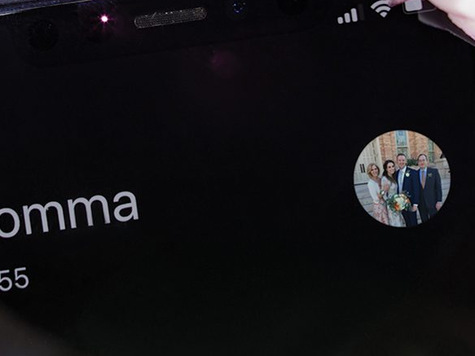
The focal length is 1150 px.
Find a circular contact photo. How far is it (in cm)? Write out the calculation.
Position in the image: (401, 178)
Edges: (355, 164), (447, 192)
Size in the image = sqrt((447 - 355)^2 + (192 - 164)^2) = 96 px
Actual size ≈ 1.1 cm
Distance from the camera = focal length * actual size / size in the image = 1150 * 1.1 / 96 = 13.2 cm
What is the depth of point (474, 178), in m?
0.13
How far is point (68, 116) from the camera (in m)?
0.13
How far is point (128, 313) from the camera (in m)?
0.13
